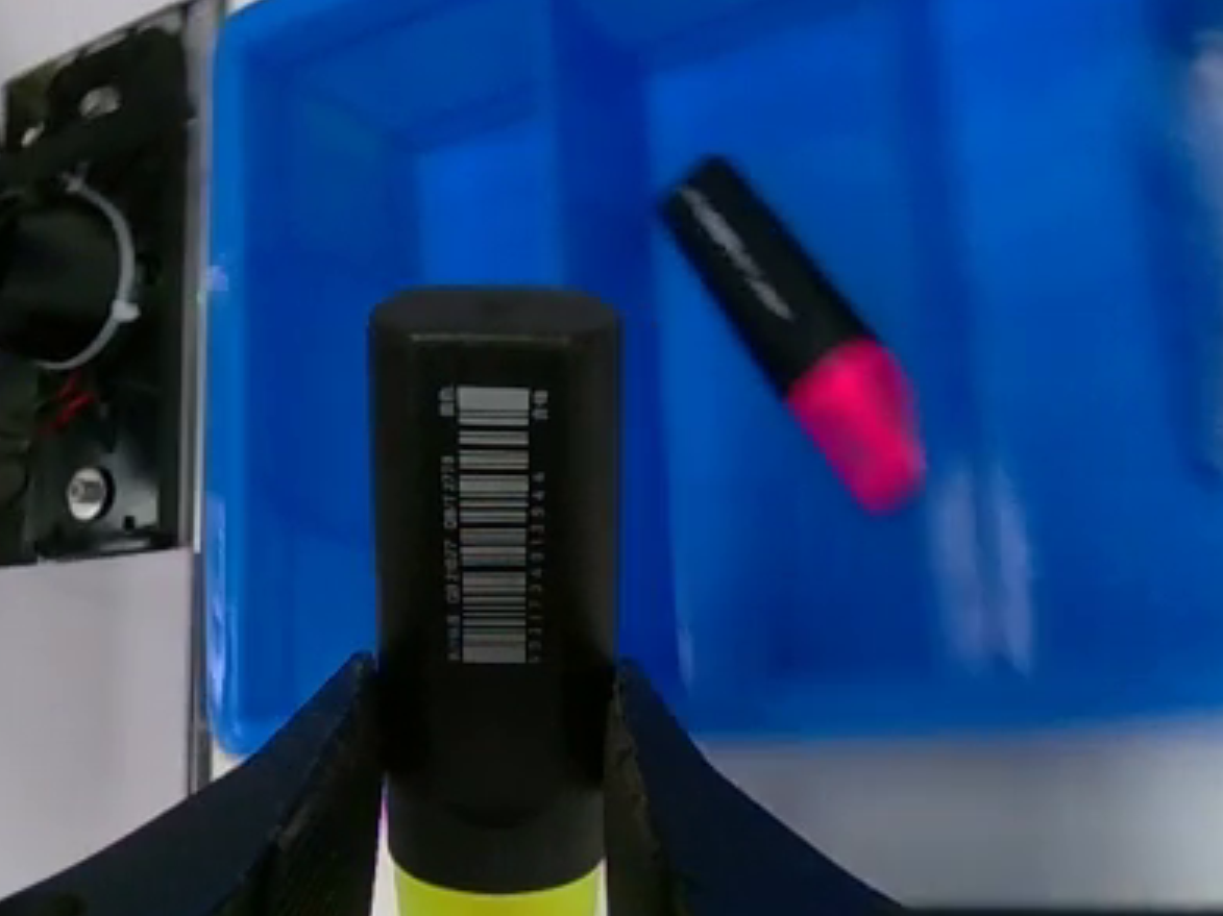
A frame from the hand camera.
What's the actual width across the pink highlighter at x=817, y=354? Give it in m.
Probably around 0.026 metres.
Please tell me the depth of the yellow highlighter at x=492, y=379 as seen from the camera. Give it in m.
It's 0.117 metres away.
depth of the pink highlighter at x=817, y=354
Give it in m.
Around 0.297 metres.
